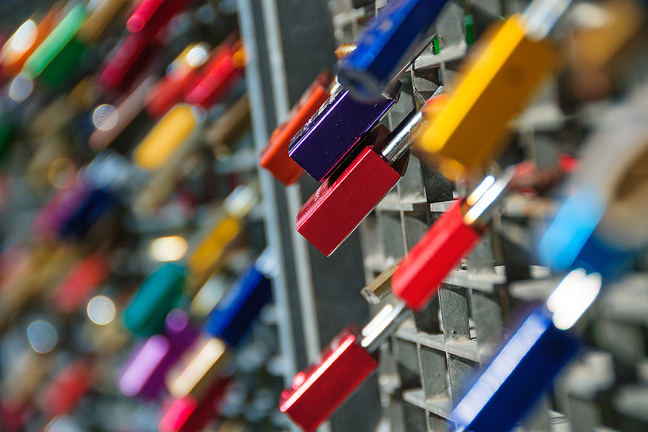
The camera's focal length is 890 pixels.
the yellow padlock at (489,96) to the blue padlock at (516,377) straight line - 2.6in
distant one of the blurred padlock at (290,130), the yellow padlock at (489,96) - the blurred padlock
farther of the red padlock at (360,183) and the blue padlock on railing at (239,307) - the blue padlock on railing
